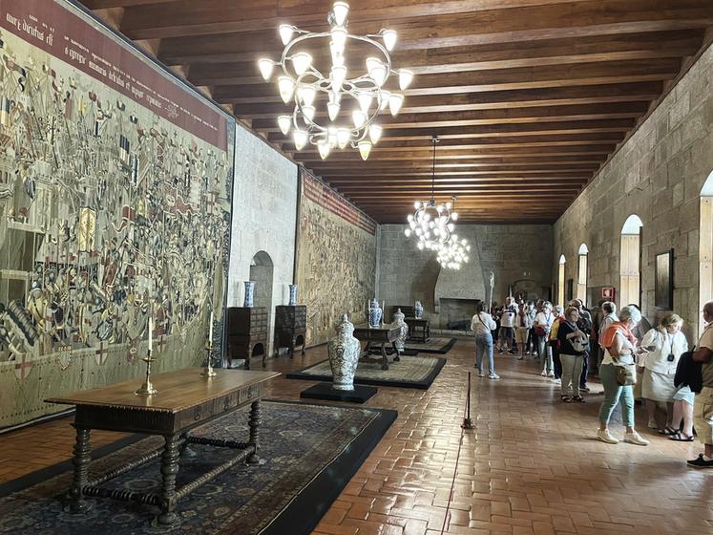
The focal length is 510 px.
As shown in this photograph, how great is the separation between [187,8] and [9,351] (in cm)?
382

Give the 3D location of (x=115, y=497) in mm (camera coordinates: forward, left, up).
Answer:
(2902, 1369, -1301)

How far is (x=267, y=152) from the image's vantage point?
954 cm

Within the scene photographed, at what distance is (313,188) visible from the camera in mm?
12219

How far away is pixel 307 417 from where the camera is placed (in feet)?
17.4

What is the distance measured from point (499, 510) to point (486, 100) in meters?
5.80

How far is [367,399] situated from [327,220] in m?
7.69

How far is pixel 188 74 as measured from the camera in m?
6.97

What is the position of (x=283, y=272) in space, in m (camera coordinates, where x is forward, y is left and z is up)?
(10.47, 1.48, -0.11)

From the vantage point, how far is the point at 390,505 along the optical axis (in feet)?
10.6

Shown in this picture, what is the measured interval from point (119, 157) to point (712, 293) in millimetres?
6488

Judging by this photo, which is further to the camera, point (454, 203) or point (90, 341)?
point (454, 203)

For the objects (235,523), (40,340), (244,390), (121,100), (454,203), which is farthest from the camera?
(454,203)

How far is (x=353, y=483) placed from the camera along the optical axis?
11.8 feet

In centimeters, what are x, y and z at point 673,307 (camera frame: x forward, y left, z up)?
(603, -373, -47)

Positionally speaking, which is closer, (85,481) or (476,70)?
(85,481)

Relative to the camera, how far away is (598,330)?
26.2 ft

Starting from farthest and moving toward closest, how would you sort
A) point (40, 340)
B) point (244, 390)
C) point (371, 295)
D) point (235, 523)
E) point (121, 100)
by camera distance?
1. point (371, 295)
2. point (121, 100)
3. point (40, 340)
4. point (244, 390)
5. point (235, 523)

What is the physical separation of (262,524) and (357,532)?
1.74 ft

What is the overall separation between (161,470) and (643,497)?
10.3 ft

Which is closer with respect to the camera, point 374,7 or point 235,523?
point 235,523

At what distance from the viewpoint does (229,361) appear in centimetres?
827

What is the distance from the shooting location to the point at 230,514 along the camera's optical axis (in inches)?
116
